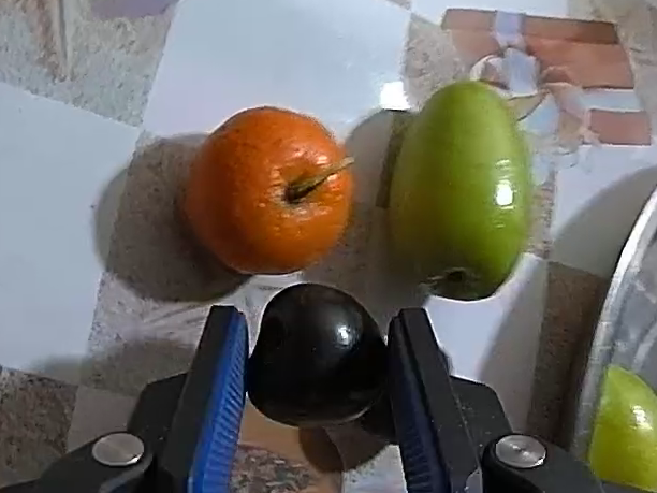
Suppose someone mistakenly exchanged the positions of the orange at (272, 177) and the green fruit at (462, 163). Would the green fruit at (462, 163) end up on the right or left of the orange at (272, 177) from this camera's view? Left
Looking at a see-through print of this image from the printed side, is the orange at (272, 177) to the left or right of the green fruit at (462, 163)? Left
